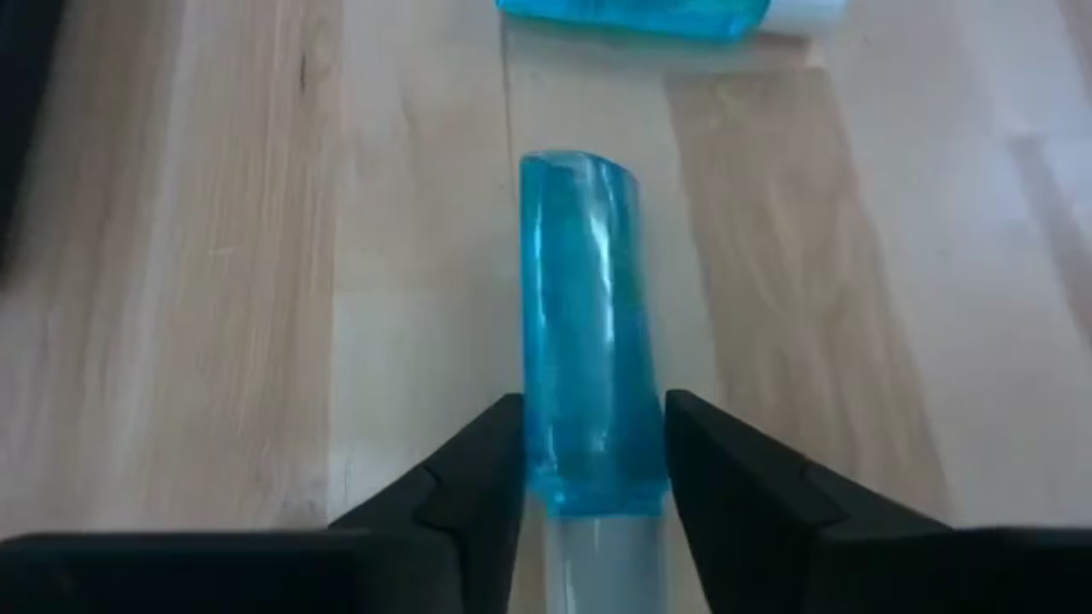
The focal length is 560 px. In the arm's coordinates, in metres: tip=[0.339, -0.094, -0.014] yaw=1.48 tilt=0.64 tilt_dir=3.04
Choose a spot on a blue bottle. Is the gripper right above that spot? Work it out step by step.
Blue bottle: at (582, 324)
Where the gripper would land: (600, 408)
Gap right in the picture ≈ -0.004 m
Gap up in the picture ≈ 0.013 m
Picture right, in the arm's axes = (cos(yaw), sin(yaw)) = (cos(1.48), sin(1.48)) = (0.091, 0.996)
Picture up, in the arm's axes = (-sin(yaw), cos(yaw)) = (-0.996, 0.091)
Move = gap right × picture right + gap up × picture up = -0.004 × (0.091, 0.996) + 0.013 × (-0.996, 0.091) = (-0.013, -0.003) m
Target = tip + move = (0.339, -0.094) + (-0.013, -0.003) = (0.326, -0.097) m
Distance to move = √((-0.013)² + (-0.003)²) = 0.013 m
Lined up (within 0.02 m)? 0.013 < 0.02, so yes
